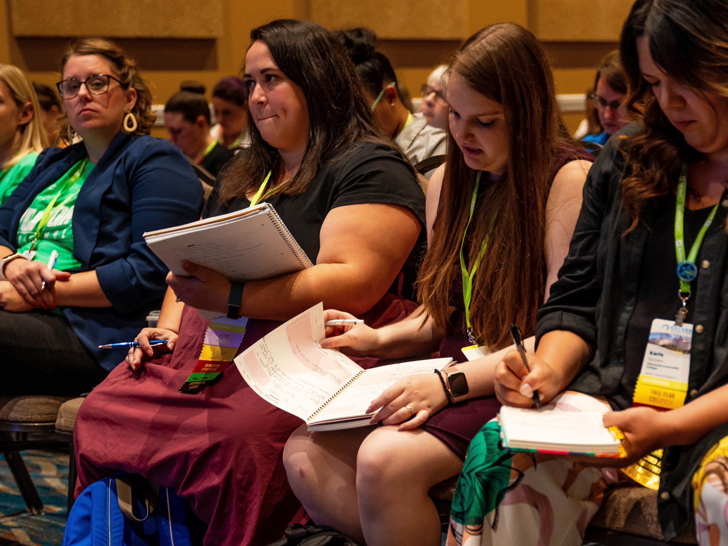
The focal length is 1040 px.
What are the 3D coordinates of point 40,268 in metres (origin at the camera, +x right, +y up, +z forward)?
(-0.82, 0.01, 2.61)

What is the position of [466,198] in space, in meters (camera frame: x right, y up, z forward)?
(0.20, 0.14, 2.02)

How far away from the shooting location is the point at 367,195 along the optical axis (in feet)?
7.24

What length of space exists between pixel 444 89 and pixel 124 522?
3.73ft

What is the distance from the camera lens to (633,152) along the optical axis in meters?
1.72

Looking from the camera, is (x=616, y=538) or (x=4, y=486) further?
(x=4, y=486)

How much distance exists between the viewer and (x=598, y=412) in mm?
1570

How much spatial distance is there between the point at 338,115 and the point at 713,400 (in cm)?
119

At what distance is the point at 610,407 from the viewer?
1637 millimetres

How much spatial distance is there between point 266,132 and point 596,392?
41.8 inches

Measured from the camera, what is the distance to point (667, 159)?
1.66 m

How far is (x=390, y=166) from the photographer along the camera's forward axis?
227 centimetres

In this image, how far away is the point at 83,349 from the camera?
102 inches

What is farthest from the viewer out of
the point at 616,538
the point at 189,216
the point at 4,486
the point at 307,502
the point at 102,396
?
the point at 4,486

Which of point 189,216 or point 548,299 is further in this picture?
point 189,216

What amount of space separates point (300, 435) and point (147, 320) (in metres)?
0.86

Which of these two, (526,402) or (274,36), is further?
(274,36)

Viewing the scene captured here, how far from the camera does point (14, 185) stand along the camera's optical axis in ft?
10.6

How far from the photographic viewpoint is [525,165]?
1.90m

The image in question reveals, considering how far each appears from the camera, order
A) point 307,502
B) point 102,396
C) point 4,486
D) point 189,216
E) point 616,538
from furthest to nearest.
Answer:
1. point 4,486
2. point 189,216
3. point 102,396
4. point 307,502
5. point 616,538

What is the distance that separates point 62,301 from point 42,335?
4.4 inches

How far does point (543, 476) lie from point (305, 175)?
1017 millimetres

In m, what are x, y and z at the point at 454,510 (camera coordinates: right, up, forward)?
(0.14, -0.37, 1.60)
